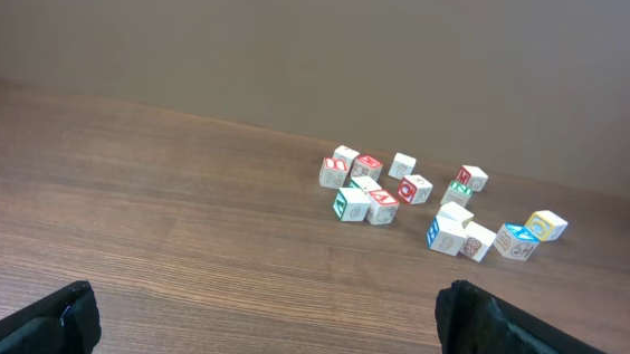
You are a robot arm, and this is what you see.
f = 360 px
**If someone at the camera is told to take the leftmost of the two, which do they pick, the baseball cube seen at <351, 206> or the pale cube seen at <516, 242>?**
The baseball cube.

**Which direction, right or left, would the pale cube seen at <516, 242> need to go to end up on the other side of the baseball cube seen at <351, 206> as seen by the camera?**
Left.

